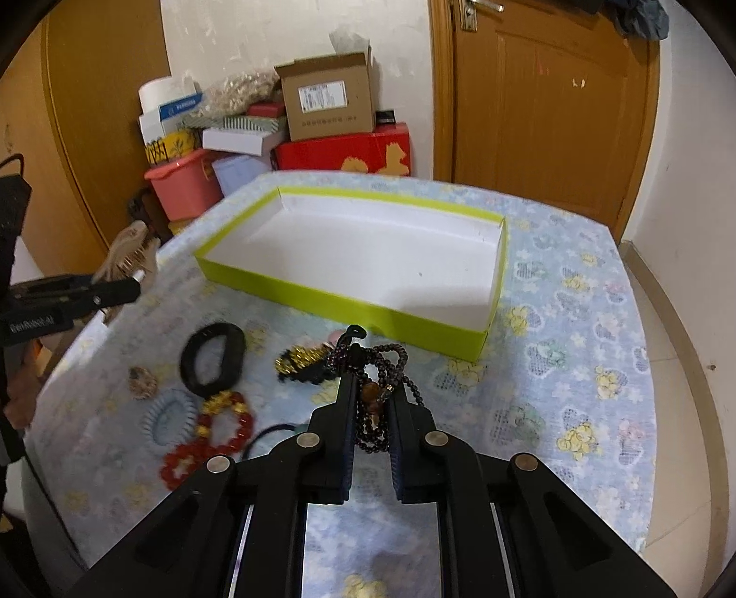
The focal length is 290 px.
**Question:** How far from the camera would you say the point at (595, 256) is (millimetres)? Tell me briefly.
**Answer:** The camera sees the point at (595, 256) at a depth of 255 mm.

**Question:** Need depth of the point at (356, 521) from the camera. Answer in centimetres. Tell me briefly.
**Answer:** The point at (356, 521) lies at roughly 12.1 cm from the camera.

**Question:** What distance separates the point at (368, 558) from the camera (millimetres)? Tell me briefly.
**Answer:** The point at (368, 558) is at a depth of 105 mm.

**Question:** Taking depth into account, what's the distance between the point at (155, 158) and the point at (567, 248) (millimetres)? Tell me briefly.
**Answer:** Straight-line distance, the point at (155, 158) to the point at (567, 248): 1061 mm.

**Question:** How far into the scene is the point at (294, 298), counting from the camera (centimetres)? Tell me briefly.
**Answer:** From the lens, the point at (294, 298) is about 22.3 cm away.

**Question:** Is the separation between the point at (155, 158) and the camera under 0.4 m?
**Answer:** no

